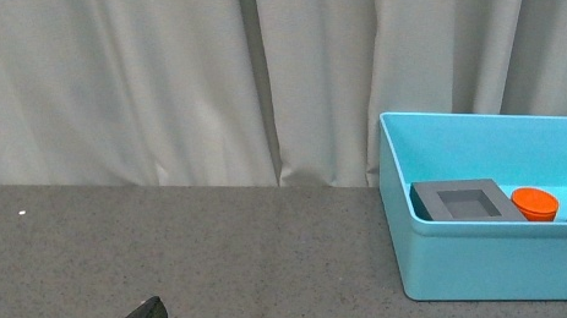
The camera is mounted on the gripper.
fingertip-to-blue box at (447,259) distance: 360 mm
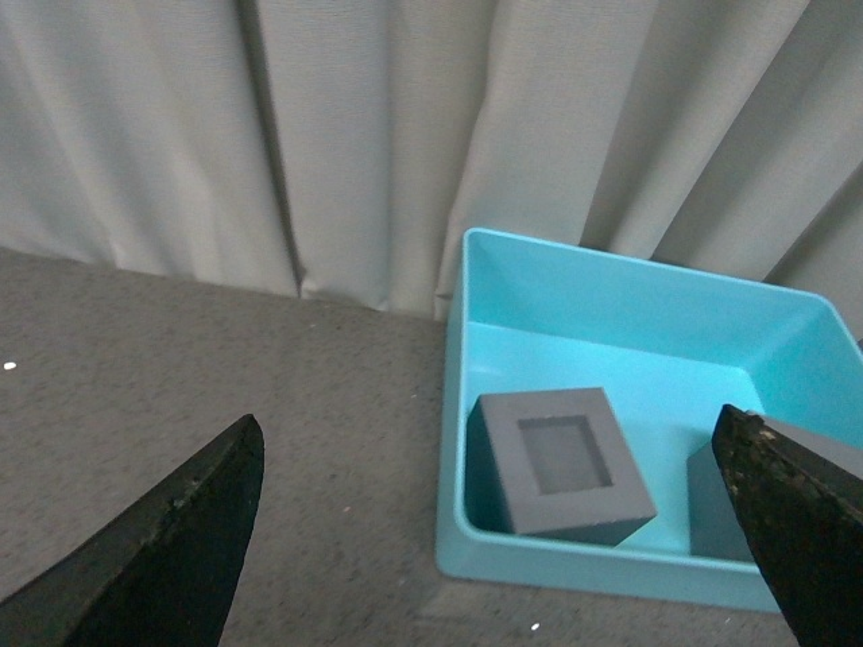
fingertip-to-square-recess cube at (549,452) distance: 248 mm
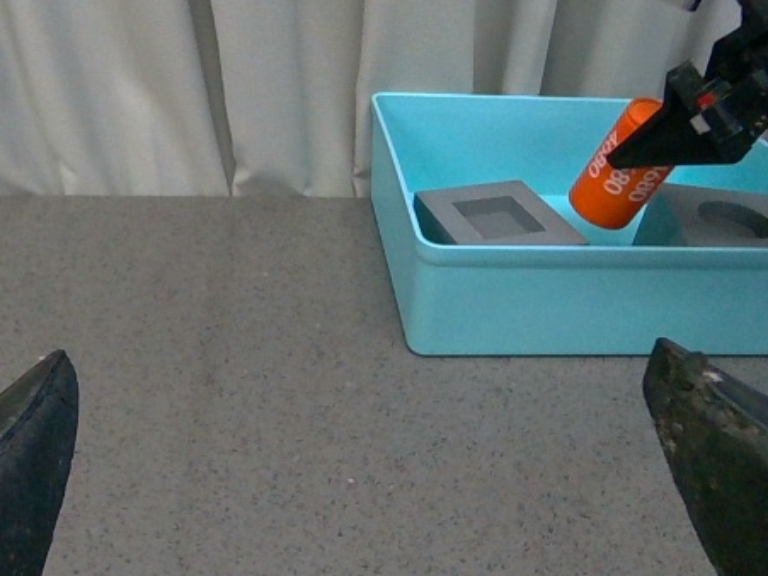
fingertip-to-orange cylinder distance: 443 mm
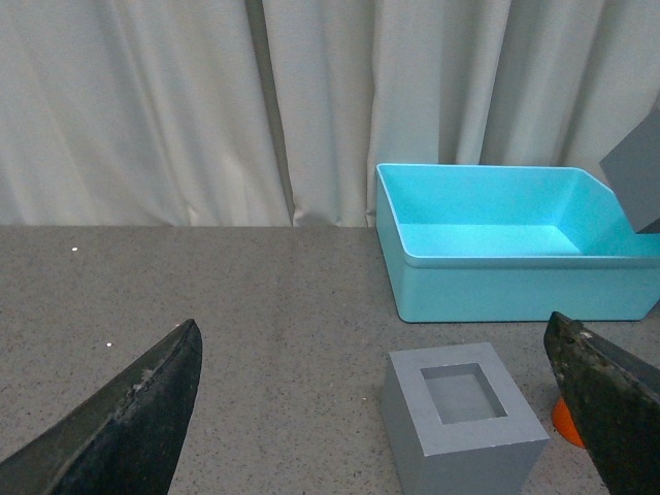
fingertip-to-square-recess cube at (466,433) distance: 224 mm
